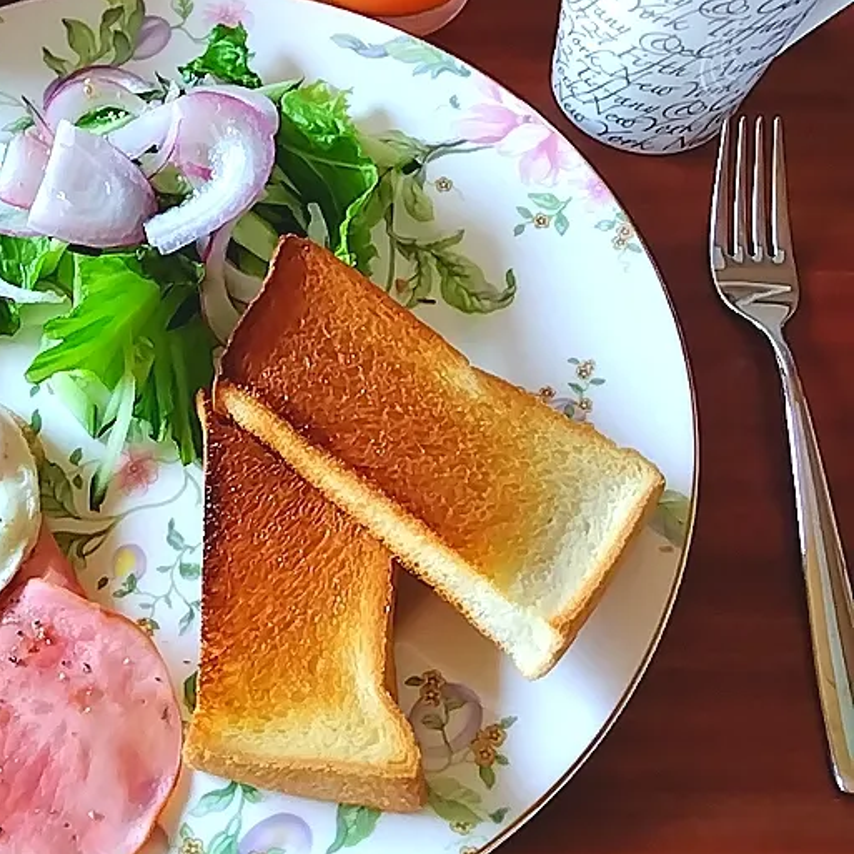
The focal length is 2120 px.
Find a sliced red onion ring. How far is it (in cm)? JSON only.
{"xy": [225, 163], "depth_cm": 57.2}
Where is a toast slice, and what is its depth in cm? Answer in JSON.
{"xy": [435, 451], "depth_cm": 53.2}
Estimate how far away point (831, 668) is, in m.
0.53
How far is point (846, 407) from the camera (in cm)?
57.1
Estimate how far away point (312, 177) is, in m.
0.59
